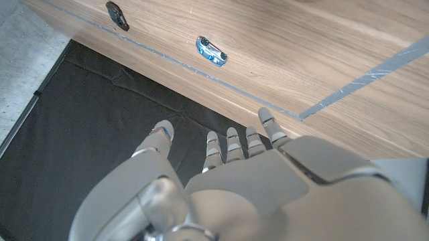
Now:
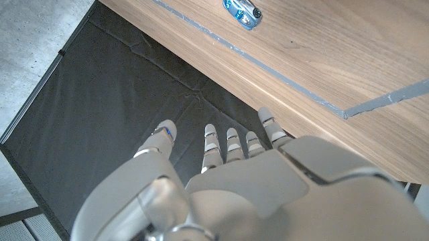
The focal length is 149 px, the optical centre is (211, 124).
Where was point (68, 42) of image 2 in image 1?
[44, 82]
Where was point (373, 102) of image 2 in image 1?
[313, 107]
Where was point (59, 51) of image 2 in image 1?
[35, 92]
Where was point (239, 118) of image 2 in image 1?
[223, 130]
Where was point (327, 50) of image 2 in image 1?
[276, 77]
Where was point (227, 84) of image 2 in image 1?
[208, 103]
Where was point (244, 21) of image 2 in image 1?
[215, 61]
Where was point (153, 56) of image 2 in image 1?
[135, 86]
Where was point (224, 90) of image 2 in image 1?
[206, 107]
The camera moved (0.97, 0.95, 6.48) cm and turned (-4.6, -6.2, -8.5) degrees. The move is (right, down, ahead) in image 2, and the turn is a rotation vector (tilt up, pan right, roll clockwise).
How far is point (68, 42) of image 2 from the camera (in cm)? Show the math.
In image 1: (44, 82)
Lens distortion: small, but non-square pixels can throw off triangulation
Depth by eye ≈ 83.6 cm
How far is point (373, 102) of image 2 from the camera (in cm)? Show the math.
In image 1: (313, 107)
Lens distortion: small
Corrected for the turn = (313, 107) rotated by (4.6, 6.2, 8.5) degrees = (342, 111)
Shift in x = 342 - 373 = -31 px
Pixels from centre = 342 - 211 = 131 px
Depth = (focal length · move right - pixels from centre · move ahead) / shift = (149 · 0.97 - 131 · 6.48) / (-31) = (144.53 - 848.88) / (-31) = -704.35 / (-31) = 22.7 cm
